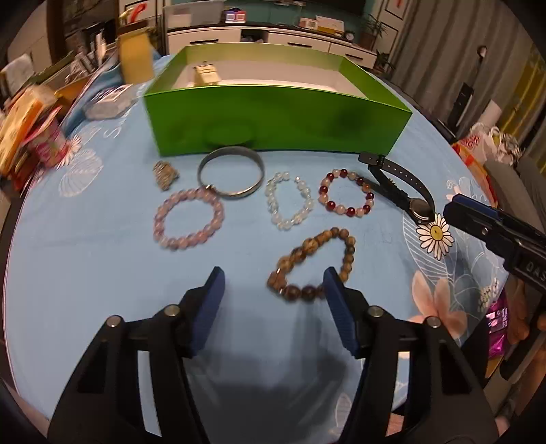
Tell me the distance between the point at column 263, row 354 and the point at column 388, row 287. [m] ~0.111 meters.
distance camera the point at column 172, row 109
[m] ~0.146 meters.
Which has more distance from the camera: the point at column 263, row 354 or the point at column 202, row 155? The point at column 202, row 155.
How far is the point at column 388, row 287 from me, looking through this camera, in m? ~0.147 meters.
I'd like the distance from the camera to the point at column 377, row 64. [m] ~1.807 meters.
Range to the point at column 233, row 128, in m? ~0.179 meters.
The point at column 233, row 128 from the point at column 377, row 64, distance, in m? ~2.738 meters.
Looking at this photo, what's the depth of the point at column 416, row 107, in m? ~1.625 meters.
